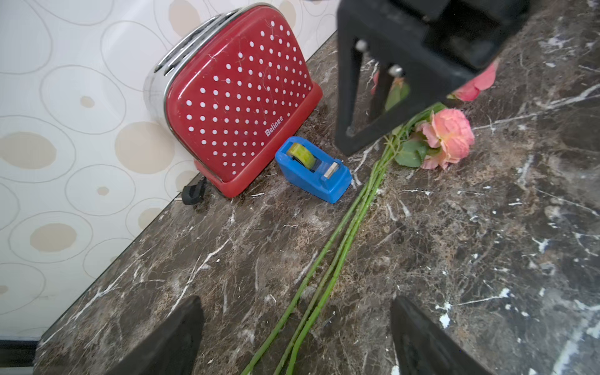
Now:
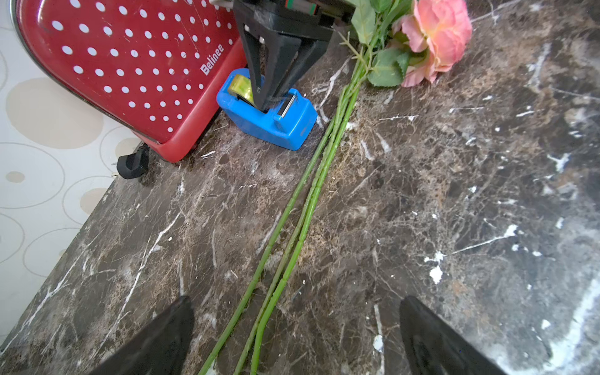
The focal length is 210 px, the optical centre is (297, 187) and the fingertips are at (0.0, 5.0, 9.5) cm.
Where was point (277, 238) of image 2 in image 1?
[313, 273]
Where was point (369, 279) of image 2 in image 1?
[389, 317]
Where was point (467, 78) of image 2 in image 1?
[471, 170]
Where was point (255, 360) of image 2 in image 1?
[289, 374]
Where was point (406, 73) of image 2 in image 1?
[424, 160]
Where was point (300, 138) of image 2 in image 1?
[337, 194]
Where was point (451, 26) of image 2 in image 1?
[458, 135]
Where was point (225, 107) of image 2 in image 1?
[281, 163]
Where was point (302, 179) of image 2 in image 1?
[338, 228]
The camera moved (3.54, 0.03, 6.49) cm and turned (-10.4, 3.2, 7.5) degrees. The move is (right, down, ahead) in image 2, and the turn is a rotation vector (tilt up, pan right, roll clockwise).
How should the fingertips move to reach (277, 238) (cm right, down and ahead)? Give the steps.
Same point in image 1: (313, 273)
Lens distortion: small
Without the rotation = (313, 273) rotated by (10.4, -3.2, -7.5) degrees = (309, 229)
Shift in x = 309 − 277 = 32 px
Pixels from centre = 309 − 297 = 12 px
Depth = (focal length × move right − pixels from centre × move ahead) / shift = (210 × 3.54 − 12 × 6.49) / 32 = (743.4 − 77.88) / 32 = 665.52 / 32 = 20.8 cm
Right of the camera ≈ -2.0 cm
Down from the camera ≈ 4.8 cm
Offset = (right, down, depth) − fingertips = (-2.0, 4.8, 20.8) − (0.0, 5.0, 9.5) = (-2.0, -0.2, 11.3) cm
Between the fingers? no
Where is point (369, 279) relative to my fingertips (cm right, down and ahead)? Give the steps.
Same point in image 1: (389, 317)
Lens distortion: small, but non-square pixels can throw off triangulation
Estimated depth ≈ 17.1 cm
Right of the camera ≈ 5.9 cm
Down from the camera ≈ 7.0 cm
Offset = (right, down, depth) − fingertips = (5.9, 7.0, 17.1) − (0.0, 5.0, 9.5) = (5.9, 2.0, 7.6) cm
Between the fingers? no
